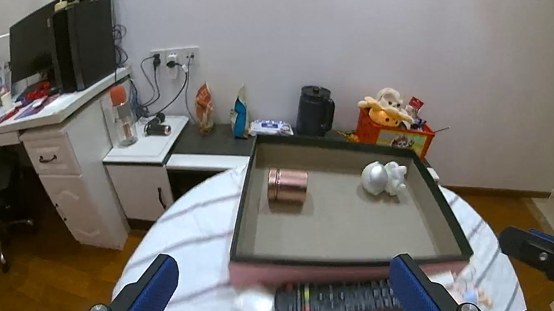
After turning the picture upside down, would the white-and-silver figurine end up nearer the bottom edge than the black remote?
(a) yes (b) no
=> (a)
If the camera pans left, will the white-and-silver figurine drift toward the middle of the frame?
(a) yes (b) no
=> (b)
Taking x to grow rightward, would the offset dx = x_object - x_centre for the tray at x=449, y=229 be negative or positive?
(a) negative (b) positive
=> (b)
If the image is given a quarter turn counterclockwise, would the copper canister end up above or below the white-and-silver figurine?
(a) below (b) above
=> (a)
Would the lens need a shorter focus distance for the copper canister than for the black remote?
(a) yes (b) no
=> (b)
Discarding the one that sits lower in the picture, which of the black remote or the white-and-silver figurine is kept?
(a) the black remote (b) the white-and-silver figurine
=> (b)
